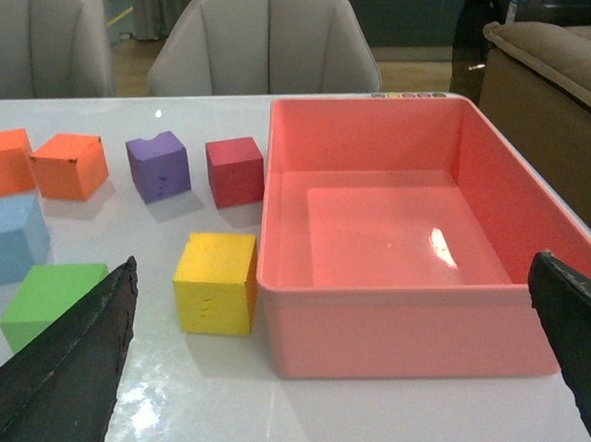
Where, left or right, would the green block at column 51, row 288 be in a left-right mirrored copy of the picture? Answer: right
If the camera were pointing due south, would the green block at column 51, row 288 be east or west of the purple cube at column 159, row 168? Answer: east
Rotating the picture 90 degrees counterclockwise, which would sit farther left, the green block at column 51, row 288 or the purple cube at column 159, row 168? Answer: the purple cube
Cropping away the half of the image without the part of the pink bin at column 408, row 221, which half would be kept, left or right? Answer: right
